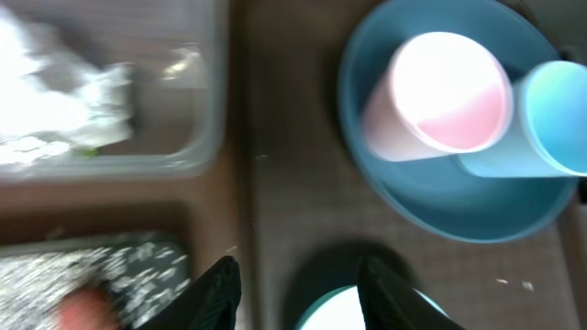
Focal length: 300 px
how far to strafe and how far to raise or lower to aim at the small light-blue cup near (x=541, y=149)
5.9 in right; 0.1 in up
Before grasping the plate near (x=480, y=210), does the gripper need to go left? True or false?
false
How far back from the lens is the small light-blue cup?
7.0 in
